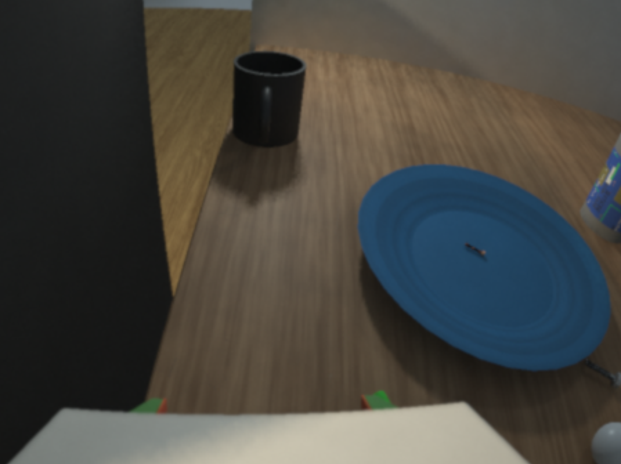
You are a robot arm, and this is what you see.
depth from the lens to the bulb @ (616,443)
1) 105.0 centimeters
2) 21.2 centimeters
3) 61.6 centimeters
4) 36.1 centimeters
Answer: 2)
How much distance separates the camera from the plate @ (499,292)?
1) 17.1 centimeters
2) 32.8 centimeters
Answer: 2)
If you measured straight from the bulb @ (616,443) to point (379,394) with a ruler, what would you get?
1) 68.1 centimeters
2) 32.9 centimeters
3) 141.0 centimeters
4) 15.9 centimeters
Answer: 4)
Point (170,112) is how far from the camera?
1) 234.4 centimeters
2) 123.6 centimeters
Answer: 1)
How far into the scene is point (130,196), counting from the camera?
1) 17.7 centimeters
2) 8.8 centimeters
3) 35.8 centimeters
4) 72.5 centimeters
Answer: 4)
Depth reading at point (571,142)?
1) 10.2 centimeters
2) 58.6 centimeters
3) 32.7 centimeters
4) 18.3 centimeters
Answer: 2)
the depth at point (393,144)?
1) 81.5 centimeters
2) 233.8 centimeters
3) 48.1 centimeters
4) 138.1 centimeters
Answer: 3)
